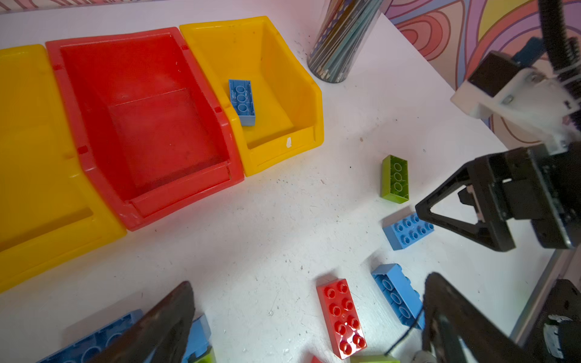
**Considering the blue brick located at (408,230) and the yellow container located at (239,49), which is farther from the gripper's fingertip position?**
yellow container

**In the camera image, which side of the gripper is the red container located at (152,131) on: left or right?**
left

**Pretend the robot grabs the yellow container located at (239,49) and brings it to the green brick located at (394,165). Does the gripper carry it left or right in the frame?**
right

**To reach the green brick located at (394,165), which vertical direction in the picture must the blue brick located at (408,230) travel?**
up

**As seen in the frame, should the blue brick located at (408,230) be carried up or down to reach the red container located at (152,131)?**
up

